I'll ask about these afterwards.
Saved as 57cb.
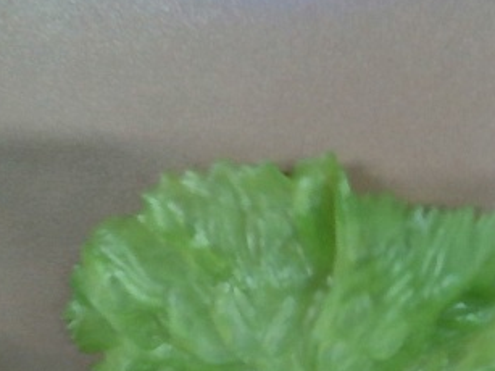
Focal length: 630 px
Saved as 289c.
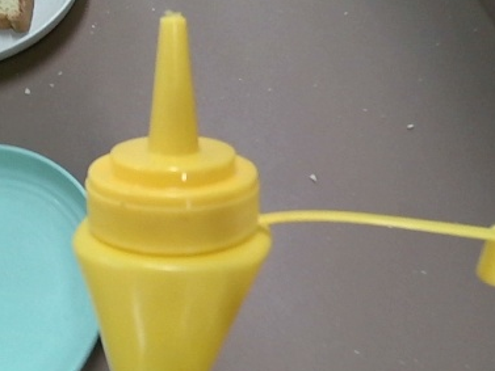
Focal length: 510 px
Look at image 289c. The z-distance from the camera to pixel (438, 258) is fourteen inches.
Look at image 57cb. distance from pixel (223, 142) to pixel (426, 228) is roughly two inches
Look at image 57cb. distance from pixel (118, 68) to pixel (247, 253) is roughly two inches
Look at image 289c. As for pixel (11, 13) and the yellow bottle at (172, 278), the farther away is pixel (11, 13).
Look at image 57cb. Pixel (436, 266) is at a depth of five inches.
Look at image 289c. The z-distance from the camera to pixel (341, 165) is fifteen inches.
